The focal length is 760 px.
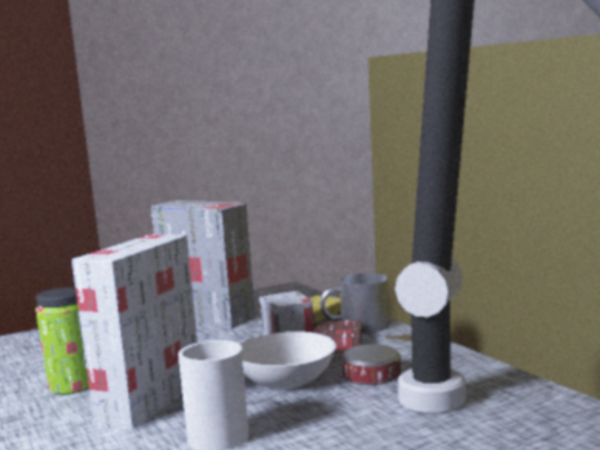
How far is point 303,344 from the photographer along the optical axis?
1.153 meters

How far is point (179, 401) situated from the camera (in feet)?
3.451

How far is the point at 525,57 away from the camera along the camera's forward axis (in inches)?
51.01

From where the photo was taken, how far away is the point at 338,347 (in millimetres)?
1196

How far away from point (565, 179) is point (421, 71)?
43.1 cm

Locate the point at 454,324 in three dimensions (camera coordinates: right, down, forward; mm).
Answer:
(320, 207, 1557)

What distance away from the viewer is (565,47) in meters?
1.215

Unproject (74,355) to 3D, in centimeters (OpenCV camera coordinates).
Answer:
(-31.5, 18.4, 109.5)

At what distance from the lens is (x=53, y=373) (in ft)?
3.600

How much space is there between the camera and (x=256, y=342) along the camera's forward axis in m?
1.147

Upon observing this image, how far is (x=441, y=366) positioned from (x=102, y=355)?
0.425 m

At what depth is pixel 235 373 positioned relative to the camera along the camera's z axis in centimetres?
88.9

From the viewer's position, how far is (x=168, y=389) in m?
1.043

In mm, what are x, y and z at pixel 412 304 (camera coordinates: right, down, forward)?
(140, 99, 938)
